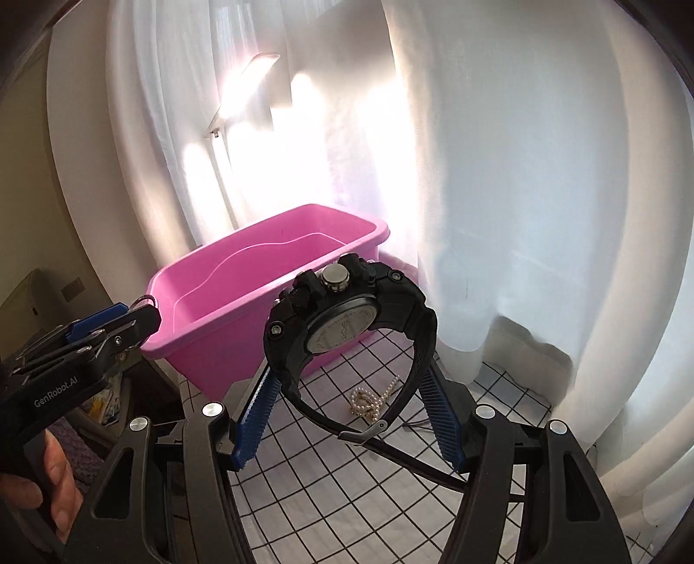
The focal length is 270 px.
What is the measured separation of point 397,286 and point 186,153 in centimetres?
61.3

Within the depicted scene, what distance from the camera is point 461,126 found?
0.168 metres

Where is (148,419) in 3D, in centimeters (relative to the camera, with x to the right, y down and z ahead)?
(-6.8, 4.2, 6.4)

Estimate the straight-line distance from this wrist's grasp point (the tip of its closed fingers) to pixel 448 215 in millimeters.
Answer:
172

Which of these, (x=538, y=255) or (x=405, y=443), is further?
(x=405, y=443)

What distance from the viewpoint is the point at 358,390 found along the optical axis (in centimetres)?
32.7

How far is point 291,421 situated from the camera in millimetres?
341

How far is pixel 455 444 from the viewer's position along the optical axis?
67mm

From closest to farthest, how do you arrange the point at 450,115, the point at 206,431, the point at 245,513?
the point at 206,431, the point at 450,115, the point at 245,513

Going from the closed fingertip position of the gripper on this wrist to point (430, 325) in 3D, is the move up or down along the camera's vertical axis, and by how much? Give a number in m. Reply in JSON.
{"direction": "up", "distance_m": 0.025}

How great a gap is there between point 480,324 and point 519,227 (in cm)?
12.2

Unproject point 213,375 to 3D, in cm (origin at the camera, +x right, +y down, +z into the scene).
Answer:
(-16.9, 9.9, 29.4)

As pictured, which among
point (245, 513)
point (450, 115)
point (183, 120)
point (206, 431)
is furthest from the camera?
point (183, 120)

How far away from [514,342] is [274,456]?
0.357 meters

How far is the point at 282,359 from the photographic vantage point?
9.2cm

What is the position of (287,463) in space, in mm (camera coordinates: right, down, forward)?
(-78, 217, 289)

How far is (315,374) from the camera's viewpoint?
40.2 cm

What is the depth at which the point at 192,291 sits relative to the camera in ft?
1.435

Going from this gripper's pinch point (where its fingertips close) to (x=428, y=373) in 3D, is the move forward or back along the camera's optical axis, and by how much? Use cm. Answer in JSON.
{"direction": "back", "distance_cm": 3.2}

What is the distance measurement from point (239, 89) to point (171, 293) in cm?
37.0

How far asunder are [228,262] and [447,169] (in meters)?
0.409

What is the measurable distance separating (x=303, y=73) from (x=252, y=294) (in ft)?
1.149

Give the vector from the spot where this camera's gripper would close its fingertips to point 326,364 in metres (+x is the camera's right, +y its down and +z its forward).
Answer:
(-0.036, 0.072, 0.285)

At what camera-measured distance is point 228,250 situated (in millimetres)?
454

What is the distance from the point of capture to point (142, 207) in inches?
17.62

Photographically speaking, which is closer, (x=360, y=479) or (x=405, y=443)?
(x=360, y=479)

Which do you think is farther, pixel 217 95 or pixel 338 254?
pixel 217 95
